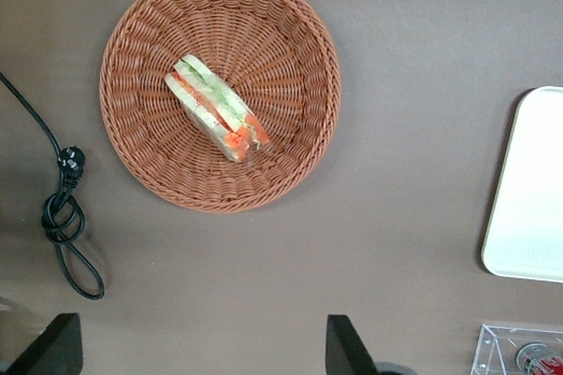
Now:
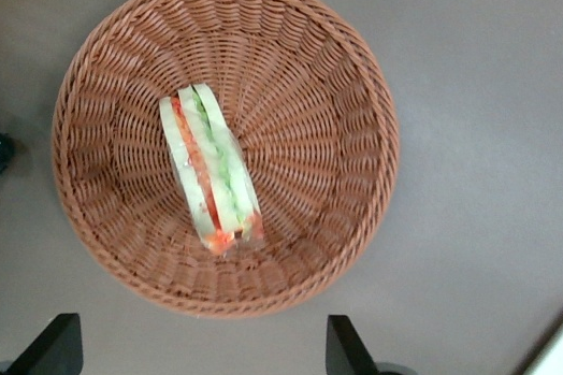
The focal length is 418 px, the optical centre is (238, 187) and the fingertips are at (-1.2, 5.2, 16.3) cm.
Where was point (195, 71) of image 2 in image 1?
[178, 49]
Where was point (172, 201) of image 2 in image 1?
[200, 143]
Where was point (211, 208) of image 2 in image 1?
[221, 121]
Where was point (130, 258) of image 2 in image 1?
[188, 190]
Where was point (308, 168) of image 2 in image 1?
[281, 81]
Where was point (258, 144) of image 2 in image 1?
[240, 79]
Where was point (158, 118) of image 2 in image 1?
[168, 91]
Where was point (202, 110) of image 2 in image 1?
[192, 70]
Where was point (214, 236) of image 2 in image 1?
[230, 138]
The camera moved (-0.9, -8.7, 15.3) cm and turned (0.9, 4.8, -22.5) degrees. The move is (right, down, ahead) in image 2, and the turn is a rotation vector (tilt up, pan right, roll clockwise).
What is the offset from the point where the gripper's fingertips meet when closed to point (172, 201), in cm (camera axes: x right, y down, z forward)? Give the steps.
Match in image 1: (200, 143)
Lens distortion: small
Corrected for the turn = (200, 143) rotated by (-0.9, -4.8, 22.5) degrees = (184, 131)
Disparity in y = 131 - 201 = -70 px
Pixels from centre = 131 - 187 = -56 px
Depth = (focal length * move down - pixels from centre * move ahead) / disparity = (418 * (-8.7) - (-56) * 15.3) / (-70) = (-3636.6 - (-856.8)) / (-70) = -2779.8 / (-70) = 39.7 cm
Right of the camera = (x - centre x) * depth / focal length = (172 - 238) * 39.7 / 418 = -6.3 cm
Down from the camera = (y - centre y) * depth / focal length = (201 - 187) * 39.7 / 418 = 1.3 cm
Offset = (right, down, depth) - fingertips = (-6.3, 1.3, 39.7) - (-1.2, 5.2, 16.3) = (-5.1, -3.9, 23.4) cm
Would closing now pinch that exact spot? no
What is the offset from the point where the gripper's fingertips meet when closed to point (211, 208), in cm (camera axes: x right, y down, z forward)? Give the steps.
Match in image 1: (221, 121)
Lens distortion: small
Corrected for the turn = (221, 121) rotated by (-0.9, -4.8, 22.5) degrees = (212, 119)
Disparity in y = 119 - 208 = -89 px
Pixels from centre = 119 - 187 = -68 px
Depth = (focal length * move down - pixels from centre * move ahead) / disparity = (418 * (-8.7) - (-68) * 15.3) / (-89) = (-3636.6 - (-1040.4)) / (-89) = -2596.2 / (-89) = 29.2 cm
Right of the camera = (x - centre x) * depth / focal length = (211 - 238) * 29.2 / 418 = -1.9 cm
Down from the camera = (y - centre y) * depth / focal length = (208 - 187) * 29.2 / 418 = 1.5 cm
Offset = (right, down, depth) - fingertips = (-1.9, 1.5, 29.2) - (-1.2, 5.2, 16.3) = (-0.7, -3.7, 12.9) cm
Would closing now pinch that exact spot? no
